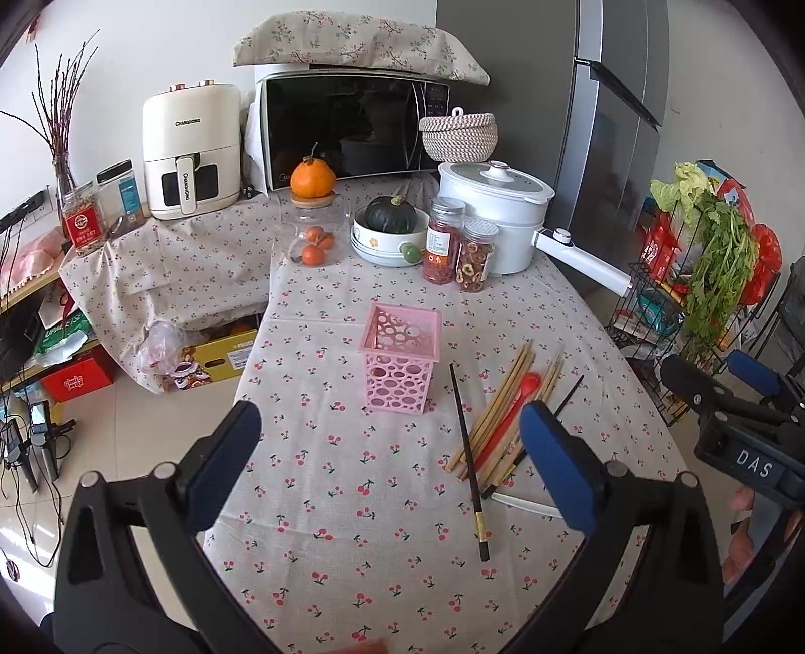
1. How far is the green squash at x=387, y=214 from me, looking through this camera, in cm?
Around 55 centimetres.
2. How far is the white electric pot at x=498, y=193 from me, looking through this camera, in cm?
Around 46 centimetres.
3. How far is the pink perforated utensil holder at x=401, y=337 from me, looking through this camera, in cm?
Around 36 centimetres.
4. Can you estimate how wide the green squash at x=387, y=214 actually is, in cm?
Around 10 centimetres.
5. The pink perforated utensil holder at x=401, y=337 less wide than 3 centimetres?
No.
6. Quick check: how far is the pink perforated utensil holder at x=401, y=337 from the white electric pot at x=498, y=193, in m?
Around 0.30 metres.
